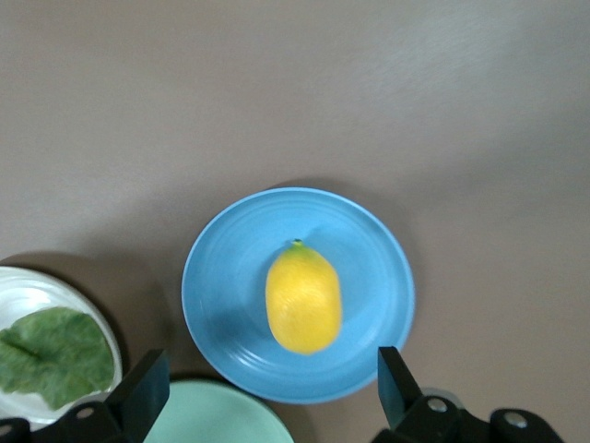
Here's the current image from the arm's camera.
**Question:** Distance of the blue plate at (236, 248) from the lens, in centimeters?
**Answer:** That's 31 cm.

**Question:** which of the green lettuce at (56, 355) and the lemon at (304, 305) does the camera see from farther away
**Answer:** It's the green lettuce.

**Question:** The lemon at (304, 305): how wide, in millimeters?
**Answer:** I'd say 58 mm.

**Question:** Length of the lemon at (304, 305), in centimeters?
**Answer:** 9 cm, roughly.

